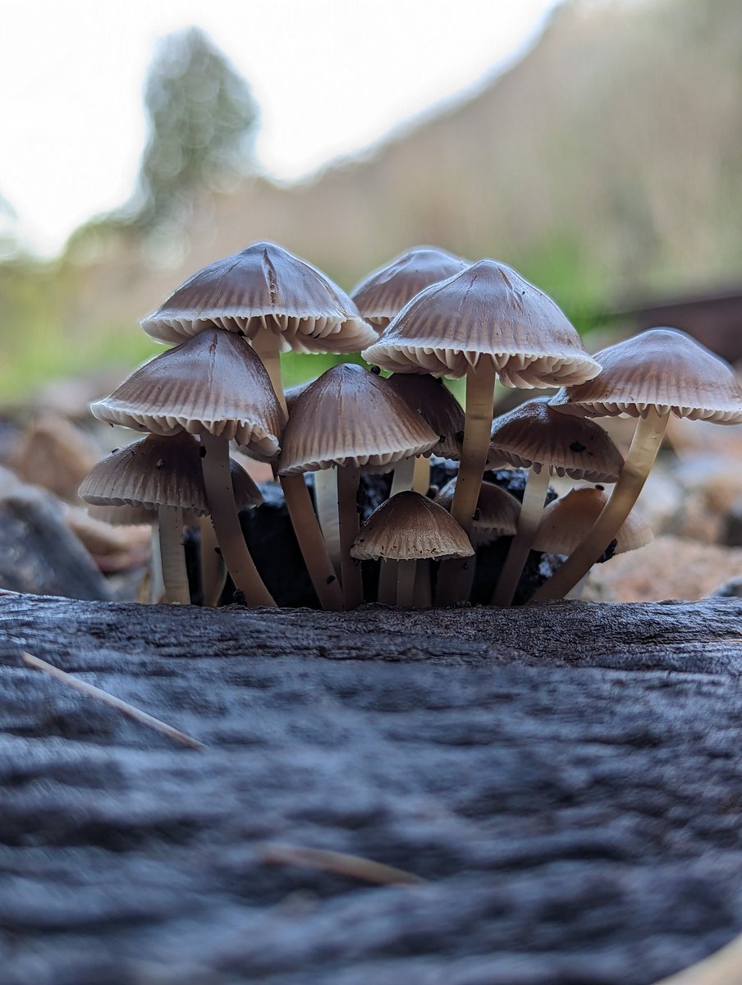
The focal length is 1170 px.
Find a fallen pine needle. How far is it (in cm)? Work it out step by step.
Position in the image: (112, 700)
Endpoints: (20, 655), (204, 748)
Span in the image = sqrt((204 - 20)^2 + (748 - 655)^2) = 206 px
True span: about 2.1 cm
Depth = focal length * true span / span in the image = 1170 * 2.1 / 206 = 11.9 cm
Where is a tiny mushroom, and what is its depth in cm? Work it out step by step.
Position in the image: (272, 325)
Endpoints: (245, 248), (340, 606)
Span in the image = sqrt((340 - 245)^2 + (606 - 248)^2) = 370 px
True span: about 4.8 cm
Depth = focal length * true span / span in the image = 1170 * 4.8 / 370 = 15.2 cm
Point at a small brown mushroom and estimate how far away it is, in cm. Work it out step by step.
Position in the image: (481, 351)
Endpoints: (442, 602), (499, 263)
Span in the image = sqrt((499 - 442)^2 + (602 - 263)^2) = 344 px
True span: about 4.3 cm
Depth = focal length * true span / span in the image = 1170 * 4.3 / 344 = 14.6 cm
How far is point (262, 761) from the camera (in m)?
0.115
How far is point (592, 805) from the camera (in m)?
0.114
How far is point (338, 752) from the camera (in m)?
0.116
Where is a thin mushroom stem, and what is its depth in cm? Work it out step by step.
Position in the image: (300, 496)
Endpoints: (261, 332), (330, 610)
Span in the image = sqrt((330 - 261)^2 + (610 - 332)^2) = 286 px
True span: about 3.9 cm
Depth = focal length * true span / span in the image = 1170 * 3.9 / 286 = 16.0 cm
